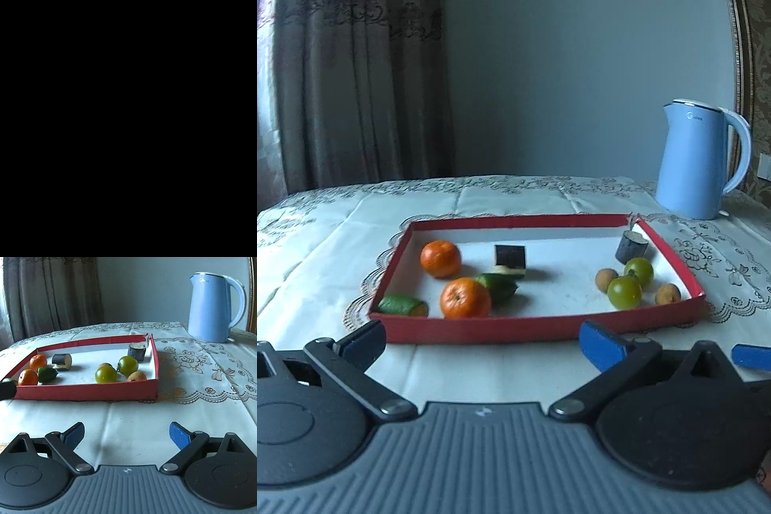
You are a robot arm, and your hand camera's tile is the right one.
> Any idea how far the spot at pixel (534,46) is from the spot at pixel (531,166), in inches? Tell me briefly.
Roughly 21.3 inches.
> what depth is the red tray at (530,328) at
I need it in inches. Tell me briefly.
Maybe 8.8 inches.
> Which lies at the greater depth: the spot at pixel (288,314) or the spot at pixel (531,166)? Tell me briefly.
The spot at pixel (531,166) lies farther out.
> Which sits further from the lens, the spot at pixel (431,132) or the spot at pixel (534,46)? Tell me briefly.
I'd go with the spot at pixel (431,132).
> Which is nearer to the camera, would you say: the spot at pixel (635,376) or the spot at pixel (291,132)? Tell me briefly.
That would be the spot at pixel (635,376).
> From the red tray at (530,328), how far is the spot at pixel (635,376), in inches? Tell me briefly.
My estimate is 6.0 inches.
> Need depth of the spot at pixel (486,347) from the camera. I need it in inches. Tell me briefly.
The depth is 9.2 inches.
